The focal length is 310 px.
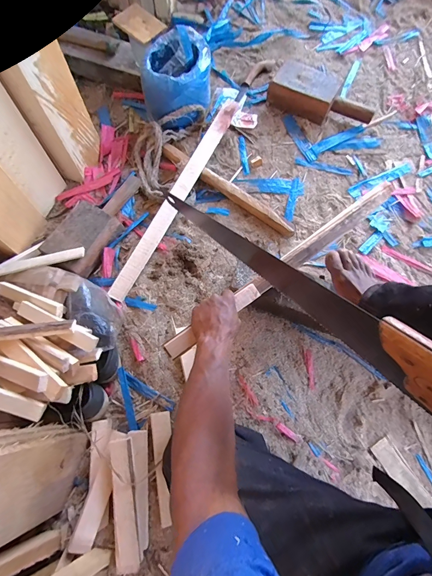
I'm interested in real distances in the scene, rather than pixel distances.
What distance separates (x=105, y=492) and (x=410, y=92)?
129.1cm

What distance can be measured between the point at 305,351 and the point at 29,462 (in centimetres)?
54.3

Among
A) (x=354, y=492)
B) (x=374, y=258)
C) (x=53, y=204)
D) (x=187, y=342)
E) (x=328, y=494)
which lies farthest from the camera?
(x=53, y=204)

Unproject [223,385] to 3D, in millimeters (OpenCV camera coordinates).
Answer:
(10, 133, 420)

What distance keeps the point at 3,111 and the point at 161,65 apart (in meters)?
0.424

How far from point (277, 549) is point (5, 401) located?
18.64 inches

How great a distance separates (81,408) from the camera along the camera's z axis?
564 millimetres

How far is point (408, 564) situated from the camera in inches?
12.91

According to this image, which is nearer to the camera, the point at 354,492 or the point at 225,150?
the point at 354,492

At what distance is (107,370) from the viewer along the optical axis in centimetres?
63.5

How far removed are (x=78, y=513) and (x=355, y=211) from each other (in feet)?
2.627

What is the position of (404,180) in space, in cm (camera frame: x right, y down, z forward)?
(51.2, -29.0, 83.0)

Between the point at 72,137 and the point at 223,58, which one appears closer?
the point at 72,137

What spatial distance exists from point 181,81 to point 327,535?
94.8 centimetres

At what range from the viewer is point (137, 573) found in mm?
540

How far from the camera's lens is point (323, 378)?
681 millimetres

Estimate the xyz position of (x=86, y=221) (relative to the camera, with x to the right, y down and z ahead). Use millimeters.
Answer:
(-316, -162, 753)

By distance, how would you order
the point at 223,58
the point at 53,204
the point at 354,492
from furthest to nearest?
the point at 223,58
the point at 53,204
the point at 354,492

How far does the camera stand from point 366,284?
58.4 centimetres

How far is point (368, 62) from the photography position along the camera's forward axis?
96.6 centimetres

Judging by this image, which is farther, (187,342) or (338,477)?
(338,477)

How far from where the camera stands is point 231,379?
0.676 m

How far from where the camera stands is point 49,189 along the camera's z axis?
81.5cm
